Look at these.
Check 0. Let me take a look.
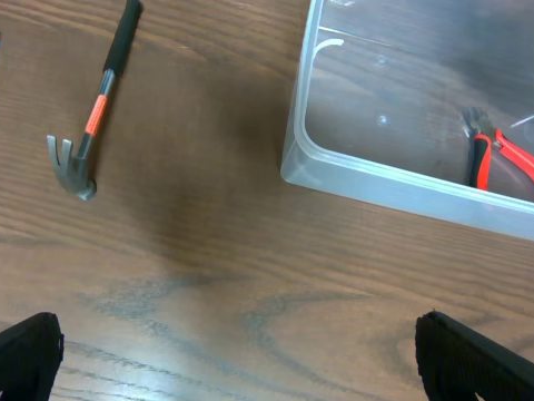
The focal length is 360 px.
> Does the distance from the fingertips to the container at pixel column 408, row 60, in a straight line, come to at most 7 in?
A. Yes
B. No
B. No
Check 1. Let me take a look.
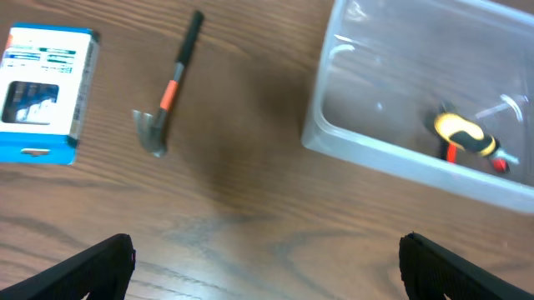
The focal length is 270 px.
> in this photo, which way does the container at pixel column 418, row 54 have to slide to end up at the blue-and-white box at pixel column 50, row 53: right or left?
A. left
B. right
A. left
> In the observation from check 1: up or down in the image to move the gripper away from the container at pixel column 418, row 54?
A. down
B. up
A. down
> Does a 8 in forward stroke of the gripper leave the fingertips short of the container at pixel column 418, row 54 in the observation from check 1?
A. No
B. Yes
B. Yes
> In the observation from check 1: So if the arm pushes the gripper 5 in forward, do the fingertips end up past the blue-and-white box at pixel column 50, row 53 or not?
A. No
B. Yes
A. No
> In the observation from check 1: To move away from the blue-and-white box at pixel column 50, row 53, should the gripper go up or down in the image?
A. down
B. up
A. down
